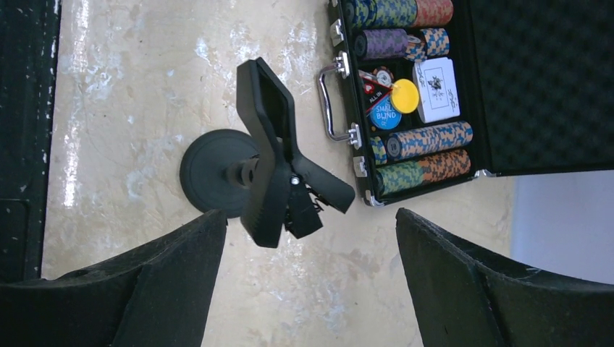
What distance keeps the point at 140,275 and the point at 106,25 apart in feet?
1.228

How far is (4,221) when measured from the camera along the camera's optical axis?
302 mm

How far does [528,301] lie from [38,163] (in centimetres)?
41.6

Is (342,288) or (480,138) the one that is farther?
(480,138)

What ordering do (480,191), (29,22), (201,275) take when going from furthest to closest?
(480,191)
(29,22)
(201,275)

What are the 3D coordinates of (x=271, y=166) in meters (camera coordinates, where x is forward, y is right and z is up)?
(0.128, -0.017, 0.005)

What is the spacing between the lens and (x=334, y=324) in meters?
0.448

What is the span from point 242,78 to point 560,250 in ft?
2.061

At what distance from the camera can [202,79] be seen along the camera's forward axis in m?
0.379

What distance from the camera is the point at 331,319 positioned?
0.447m

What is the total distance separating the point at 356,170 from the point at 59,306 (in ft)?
1.280

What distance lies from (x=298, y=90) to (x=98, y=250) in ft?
1.000

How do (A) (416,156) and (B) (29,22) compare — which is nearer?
(B) (29,22)

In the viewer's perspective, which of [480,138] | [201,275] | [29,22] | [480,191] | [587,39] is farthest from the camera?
[480,191]

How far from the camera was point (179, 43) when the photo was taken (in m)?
0.369

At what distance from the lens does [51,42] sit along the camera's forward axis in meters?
0.321

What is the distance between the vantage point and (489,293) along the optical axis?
0.074m

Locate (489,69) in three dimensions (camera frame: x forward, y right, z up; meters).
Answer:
(0.478, 0.270, 0.167)

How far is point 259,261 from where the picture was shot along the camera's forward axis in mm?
407

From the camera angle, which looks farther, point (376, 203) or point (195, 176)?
point (376, 203)

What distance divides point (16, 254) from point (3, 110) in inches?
5.63

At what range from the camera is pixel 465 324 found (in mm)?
84

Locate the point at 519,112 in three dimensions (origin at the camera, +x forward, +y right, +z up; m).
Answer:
(0.462, 0.307, 0.097)
